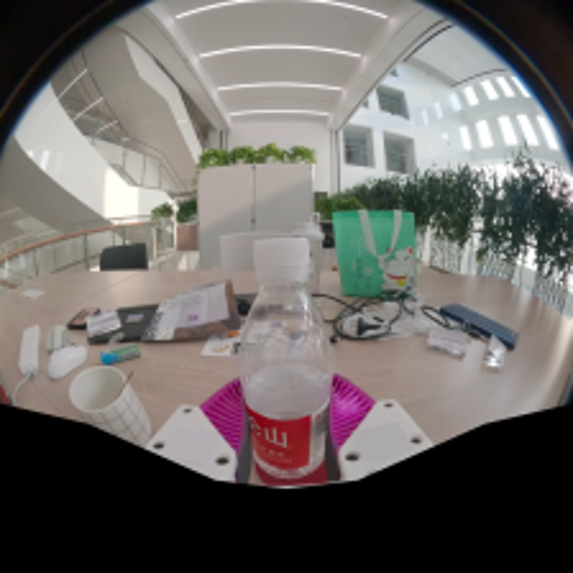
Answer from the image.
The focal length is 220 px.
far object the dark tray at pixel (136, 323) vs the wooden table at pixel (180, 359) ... the dark tray
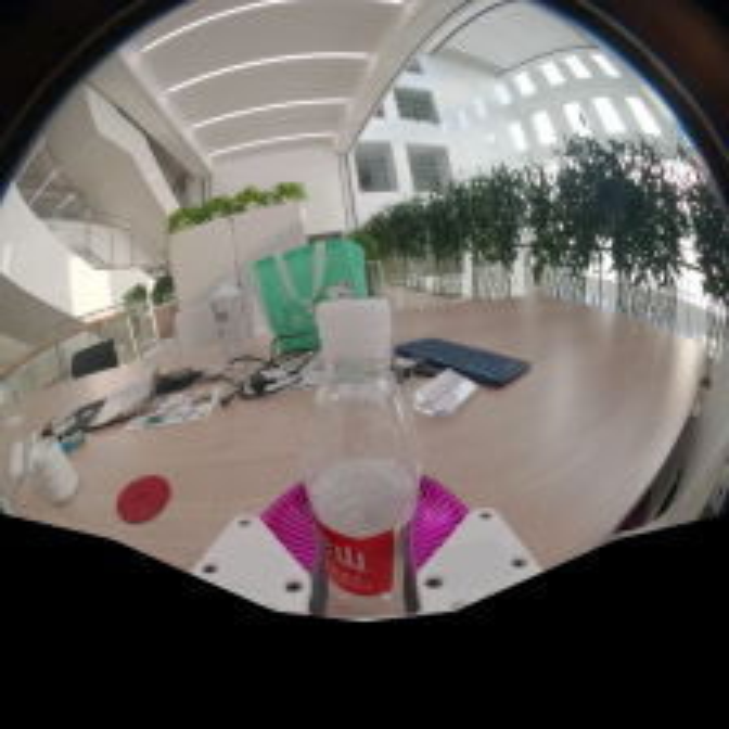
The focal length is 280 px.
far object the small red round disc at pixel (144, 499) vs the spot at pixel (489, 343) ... the spot at pixel (489, 343)
